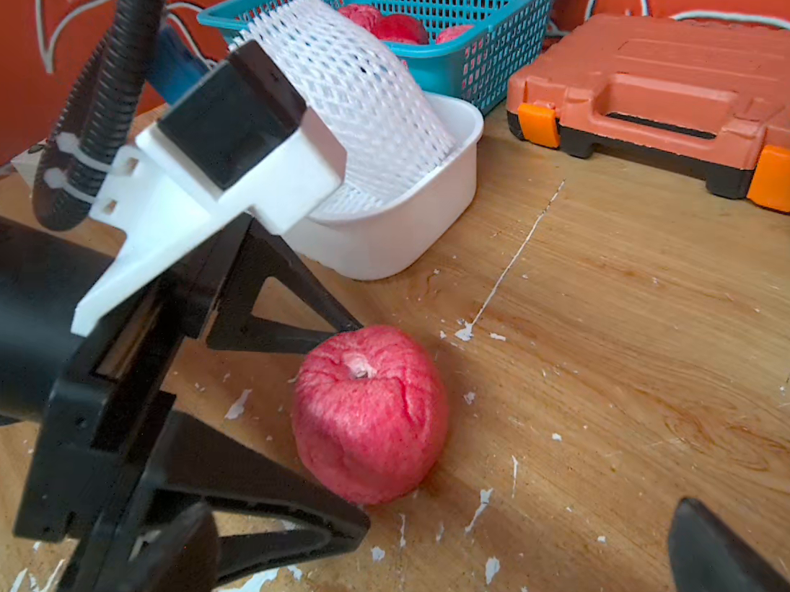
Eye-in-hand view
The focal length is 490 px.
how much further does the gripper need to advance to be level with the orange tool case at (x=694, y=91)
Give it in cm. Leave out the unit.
32.9
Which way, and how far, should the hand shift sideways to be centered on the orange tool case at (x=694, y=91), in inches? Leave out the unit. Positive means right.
+7.5
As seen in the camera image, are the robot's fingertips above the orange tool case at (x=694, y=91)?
no
